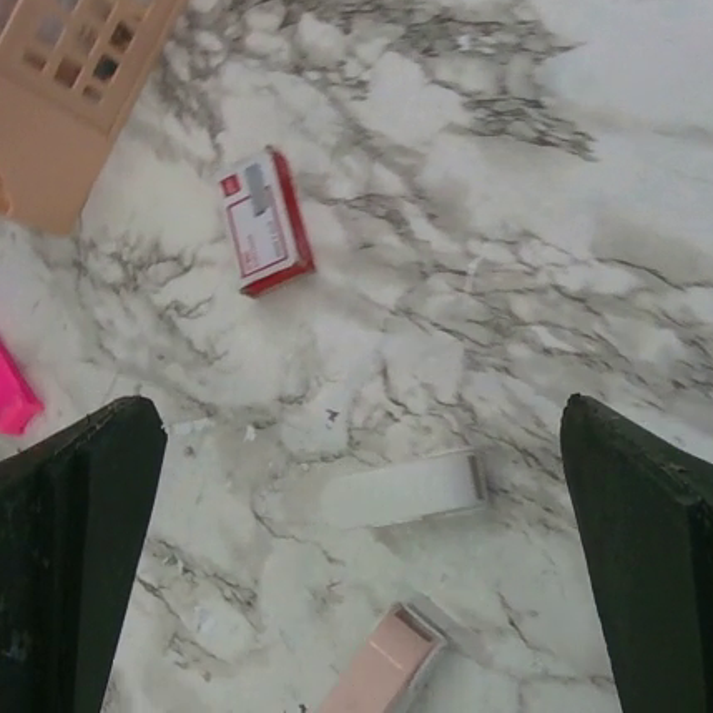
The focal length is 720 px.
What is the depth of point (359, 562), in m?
0.331
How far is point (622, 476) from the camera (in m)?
0.110
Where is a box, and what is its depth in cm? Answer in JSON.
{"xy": [268, 240], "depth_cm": 36.3}
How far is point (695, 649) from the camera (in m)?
0.085
